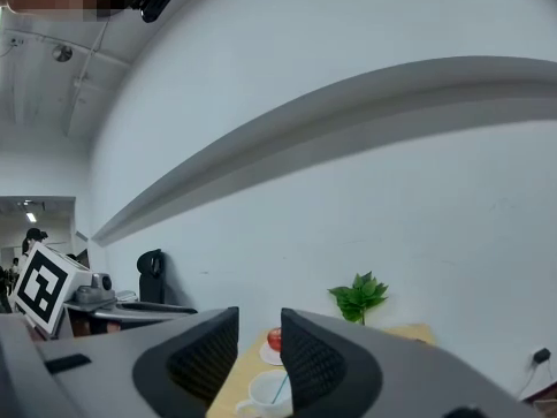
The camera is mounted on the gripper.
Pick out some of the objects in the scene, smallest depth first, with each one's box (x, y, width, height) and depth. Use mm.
green leafy plant: [329, 272, 59, 54]; 475 mm
white saucer: [259, 342, 24, 24]; 498 mm
red apple: [267, 328, 15, 24]; 500 mm

